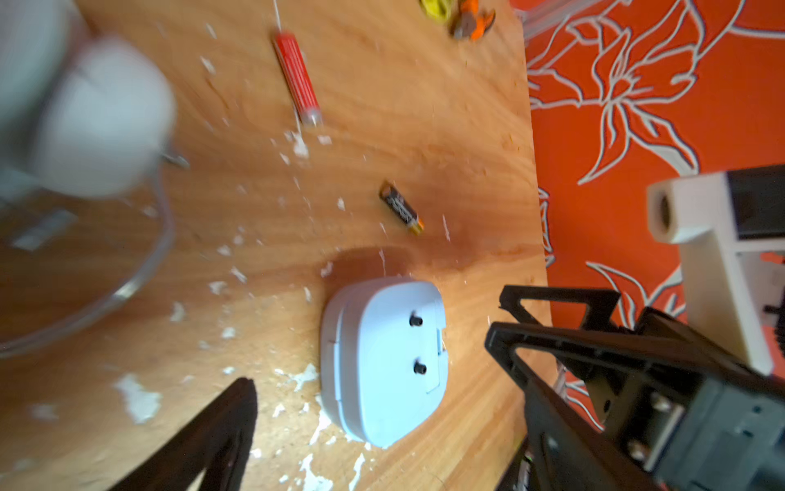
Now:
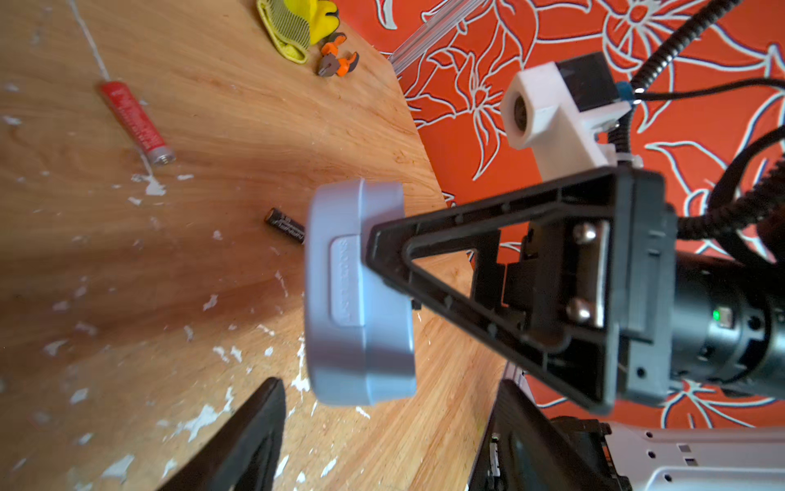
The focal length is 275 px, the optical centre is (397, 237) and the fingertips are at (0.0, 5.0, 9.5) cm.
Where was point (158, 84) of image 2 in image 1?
[317, 35]
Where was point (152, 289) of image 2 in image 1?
[287, 248]
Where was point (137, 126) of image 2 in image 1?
[298, 82]
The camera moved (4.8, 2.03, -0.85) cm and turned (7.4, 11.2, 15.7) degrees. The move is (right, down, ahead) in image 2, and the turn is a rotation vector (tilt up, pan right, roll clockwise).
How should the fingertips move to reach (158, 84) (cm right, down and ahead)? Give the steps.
Match in image 1: (317, 35)
Lens distortion: small
With the camera's turn undone = (317, 35) rotated by (-7.4, -11.2, -15.7) degrees = (214, 105)
Parallax in x = 214 - 158 = 56 px
Pixels from centre = 214 - 397 = -183 px
Depth = (focal length * move right - pixels from centre * move ahead) / parallax = (275 * 4.8 - (-183) * (-0.85)) / 56 = (1320 - 155.55) / 56 = 1164.45 / 56 = 20.8 cm
Right of the camera ≈ -18.1 cm
Down from the camera ≈ -10.9 cm
From the fingertips = (right, down, depth) - fingertips = (-18.1, -10.9, 20.8) - (0.0, 5.0, 9.5) = (-18.1, -15.9, 11.3) cm
Would the fingertips close on that exact spot? no
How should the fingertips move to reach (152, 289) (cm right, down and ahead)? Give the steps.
Match in image 1: (287, 248)
Lens distortion: small
With the camera's turn undone = (287, 248) rotated by (-7.4, -11.2, -15.7) degrees = (229, 328)
Parallax in x = 229 - 152 = 77 px
Pixels from centre = 229 - 397 = -168 px
Depth = (focal length * move right - pixels from centre * move ahead) / parallax = (275 * 4.8 - (-168) * (-0.85)) / 77 = (1320 - 142.8) / 77 = 1177.2 / 77 = 15.3 cm
Right of the camera ≈ -13.6 cm
Down from the camera ≈ 2.7 cm
From the fingertips = (right, down, depth) - fingertips = (-13.6, 2.7, 15.3) - (0.0, 5.0, 9.5) = (-13.6, -2.3, 5.8) cm
Would the fingertips close on that exact spot? no
